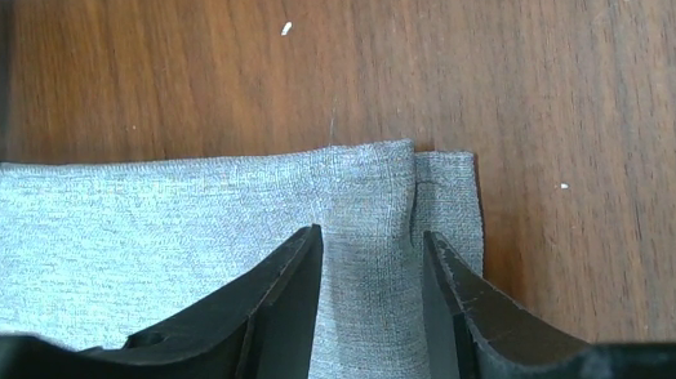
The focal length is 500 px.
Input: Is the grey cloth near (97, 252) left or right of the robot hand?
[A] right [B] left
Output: [B] left
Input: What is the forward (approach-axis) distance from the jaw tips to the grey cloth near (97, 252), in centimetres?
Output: 1.9 cm
